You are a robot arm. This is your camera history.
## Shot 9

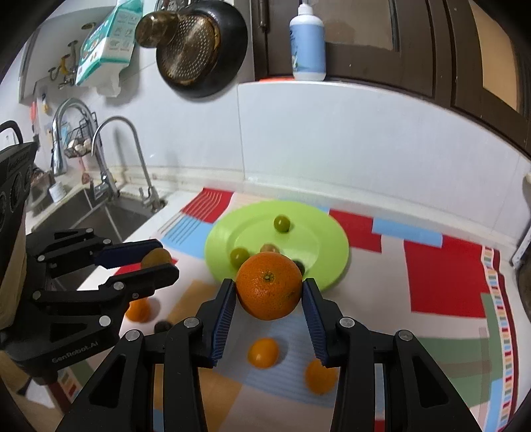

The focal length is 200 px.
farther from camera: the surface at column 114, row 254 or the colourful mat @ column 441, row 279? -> colourful mat @ column 441, row 279
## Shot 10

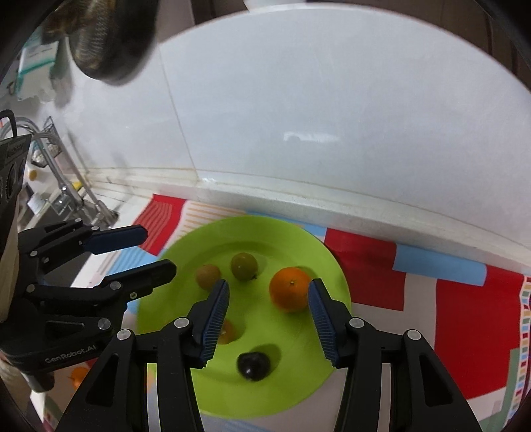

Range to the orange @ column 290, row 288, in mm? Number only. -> 167
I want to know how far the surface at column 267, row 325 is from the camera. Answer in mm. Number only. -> 176
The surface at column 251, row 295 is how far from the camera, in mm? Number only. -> 199
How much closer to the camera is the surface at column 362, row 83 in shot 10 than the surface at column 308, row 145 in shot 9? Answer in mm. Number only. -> 216
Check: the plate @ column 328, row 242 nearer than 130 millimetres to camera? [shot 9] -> No
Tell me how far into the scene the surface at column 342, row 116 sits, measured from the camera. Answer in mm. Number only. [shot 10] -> 148
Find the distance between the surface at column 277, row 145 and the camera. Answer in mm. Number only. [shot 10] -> 195
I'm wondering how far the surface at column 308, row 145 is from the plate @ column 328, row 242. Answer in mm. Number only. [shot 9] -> 172
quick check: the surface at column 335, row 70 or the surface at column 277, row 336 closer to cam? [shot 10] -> surface at column 335, row 70
